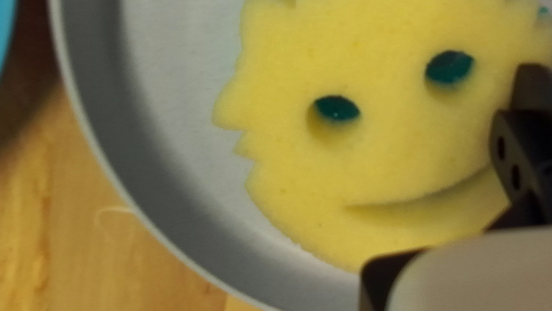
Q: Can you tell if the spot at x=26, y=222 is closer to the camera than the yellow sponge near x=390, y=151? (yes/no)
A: no
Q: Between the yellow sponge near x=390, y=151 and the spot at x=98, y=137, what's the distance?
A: 90 mm
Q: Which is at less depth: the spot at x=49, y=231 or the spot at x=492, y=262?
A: the spot at x=492, y=262
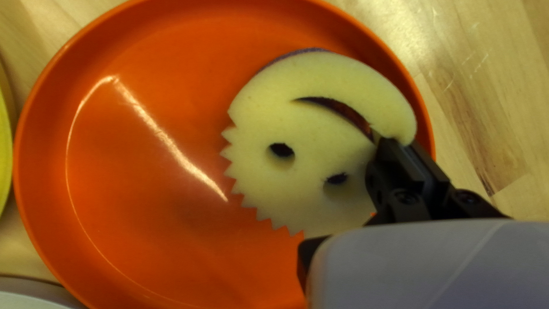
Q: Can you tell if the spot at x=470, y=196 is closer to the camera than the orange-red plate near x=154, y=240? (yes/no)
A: yes
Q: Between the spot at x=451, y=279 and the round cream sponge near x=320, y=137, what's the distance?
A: 95 mm
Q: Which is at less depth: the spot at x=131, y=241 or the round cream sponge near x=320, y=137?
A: the round cream sponge near x=320, y=137
